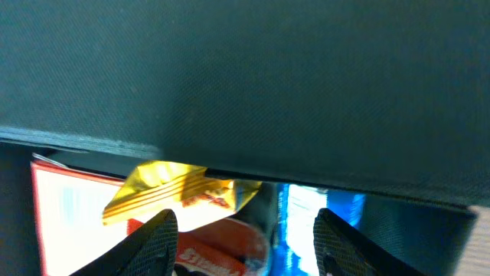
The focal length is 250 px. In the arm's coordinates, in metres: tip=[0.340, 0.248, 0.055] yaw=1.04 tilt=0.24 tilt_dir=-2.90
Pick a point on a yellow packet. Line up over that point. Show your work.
Yellow packet: pixel (165, 185)
Going straight down, the gripper lands at: (251, 197)
Offset right in the image ≈ -0.036 m
Offset up in the image ≈ 0.009 m
Image right, in the arm's axes = (cos(yaw), sin(yaw)) = (cos(1.04), sin(1.04)) = (0.506, 0.862)
Image up, in the arm's axes = (-sin(yaw), cos(yaw)) = (-0.862, 0.506)
Move = offset right · image right + offset up · image up = -0.036 · (0.506, 0.862) + 0.009 · (-0.862, 0.506) = (-0.026, -0.026) m
Goal = tip + move = (0.340, 0.248) + (-0.026, -0.026) = (0.314, 0.222) m
Length of the move = √((-0.026)² + (-0.026)²) = 0.037 m
Lined up before the move (within 0.02 m)? 0.037 ≥ 0.02, so no
